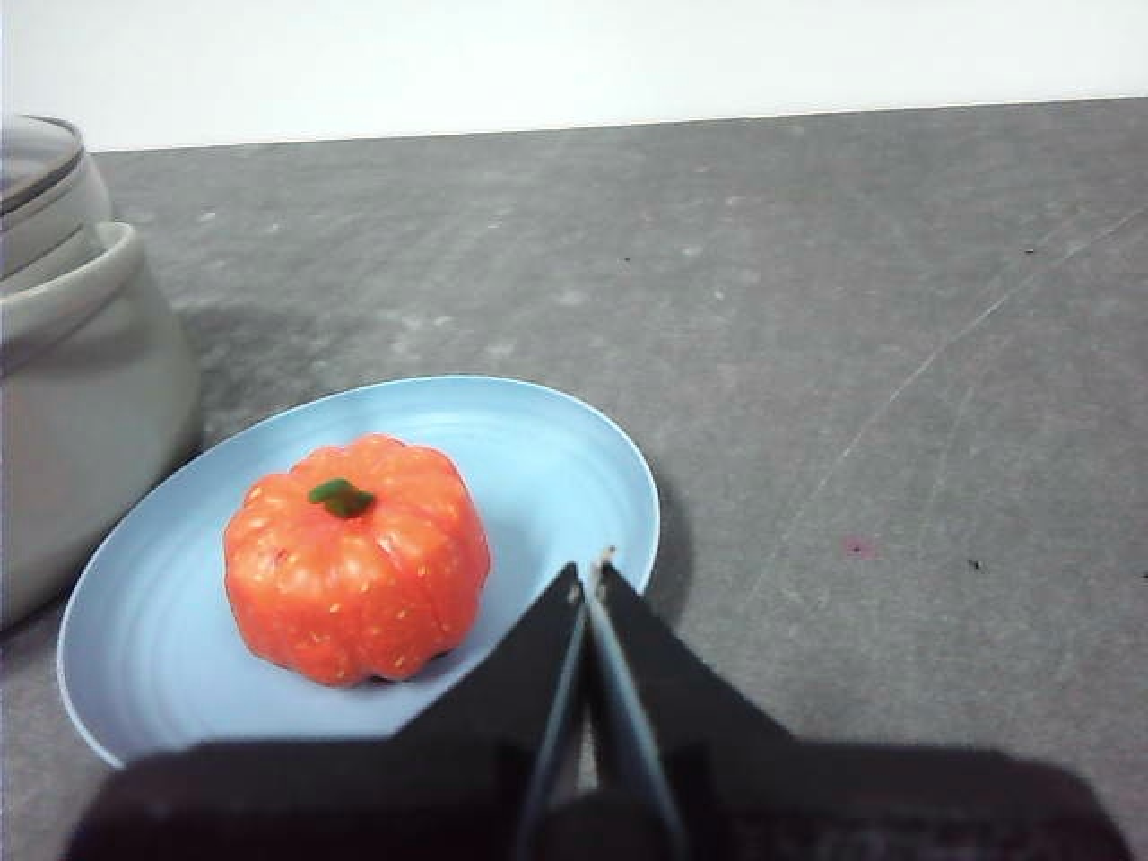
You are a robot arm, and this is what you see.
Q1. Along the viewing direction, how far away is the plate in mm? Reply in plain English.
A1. 336 millimeters, roughly.

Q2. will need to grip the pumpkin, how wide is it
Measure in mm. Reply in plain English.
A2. I'd put it at 75 millimeters.

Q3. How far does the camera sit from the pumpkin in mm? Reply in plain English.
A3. 226 millimeters from the camera.

